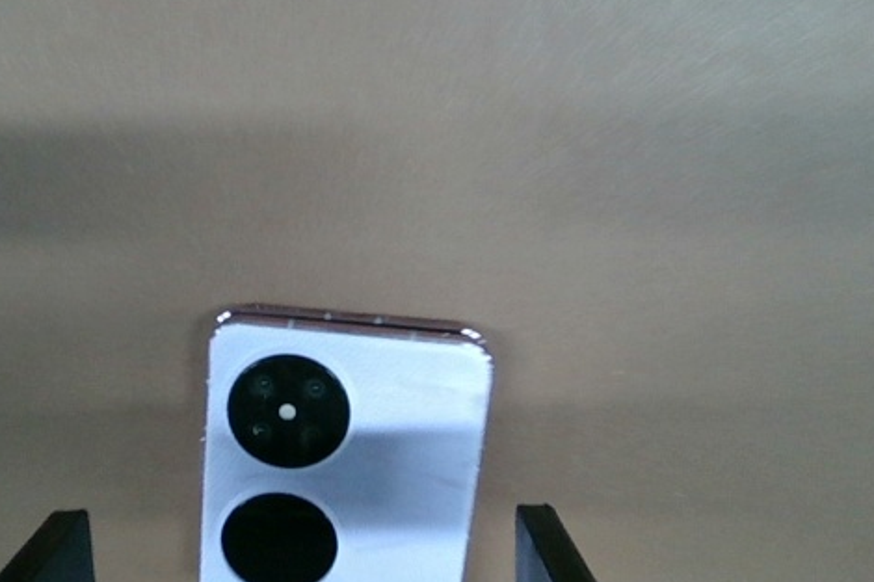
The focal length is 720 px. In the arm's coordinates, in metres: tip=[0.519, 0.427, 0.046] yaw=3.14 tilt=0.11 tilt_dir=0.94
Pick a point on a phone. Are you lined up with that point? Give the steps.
Phone: at (344, 417)
Going straight down, the gripper lands at: (316, 466)
Offset right in the image ≈ 0.007 m
Offset up in the image ≈ 0.014 m
Image right, in the arm's axes = (cos(yaw), sin(yaw)) = (cos(3.14), sin(3.14)) = (-1.000, 0.002)
Image up, in the arm's axes = (-sin(yaw), cos(yaw)) = (-0.002, -1.000)
Move = offset right × image right + offset up × image up = 0.007 × (-1.000, 0.002) + 0.014 × (-0.002, -1.000) = (-0.007, -0.014) m
Target = tip + move = (0.519, 0.427) + (-0.007, -0.014) = (0.512, 0.413) m
Length of the move = √((-0.007)² + (-0.014)²) = 0.016 m
Lined up (within 0.02 m)? 0.016 < 0.02, so yes
